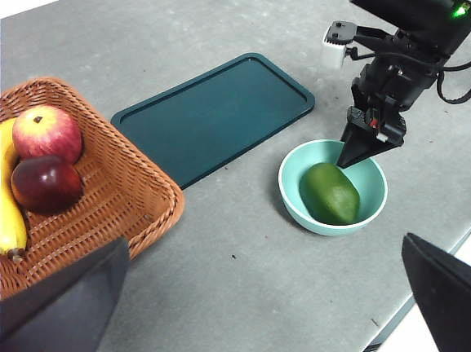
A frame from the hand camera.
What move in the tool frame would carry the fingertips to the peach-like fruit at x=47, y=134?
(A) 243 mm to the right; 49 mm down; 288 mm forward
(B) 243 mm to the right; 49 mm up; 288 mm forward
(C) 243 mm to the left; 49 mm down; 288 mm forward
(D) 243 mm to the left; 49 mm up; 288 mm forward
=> C
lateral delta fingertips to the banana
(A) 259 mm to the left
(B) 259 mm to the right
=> A
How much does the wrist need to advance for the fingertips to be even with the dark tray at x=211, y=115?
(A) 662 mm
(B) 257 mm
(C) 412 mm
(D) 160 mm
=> C
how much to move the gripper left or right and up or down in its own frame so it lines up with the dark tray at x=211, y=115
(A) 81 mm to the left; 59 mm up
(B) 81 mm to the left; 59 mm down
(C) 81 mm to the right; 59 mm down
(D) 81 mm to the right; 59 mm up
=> B
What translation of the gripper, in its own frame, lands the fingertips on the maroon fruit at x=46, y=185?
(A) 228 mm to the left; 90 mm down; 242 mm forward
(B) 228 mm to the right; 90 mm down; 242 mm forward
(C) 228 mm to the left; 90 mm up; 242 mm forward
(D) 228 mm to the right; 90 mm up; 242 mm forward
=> A
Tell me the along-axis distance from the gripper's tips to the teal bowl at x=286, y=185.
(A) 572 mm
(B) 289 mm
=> B
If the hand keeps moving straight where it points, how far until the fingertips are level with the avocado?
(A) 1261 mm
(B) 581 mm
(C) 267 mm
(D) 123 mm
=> C
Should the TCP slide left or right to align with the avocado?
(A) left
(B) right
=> B
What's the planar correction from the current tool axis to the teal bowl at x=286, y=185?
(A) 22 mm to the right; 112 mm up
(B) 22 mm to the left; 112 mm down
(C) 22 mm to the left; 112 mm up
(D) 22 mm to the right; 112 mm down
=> D
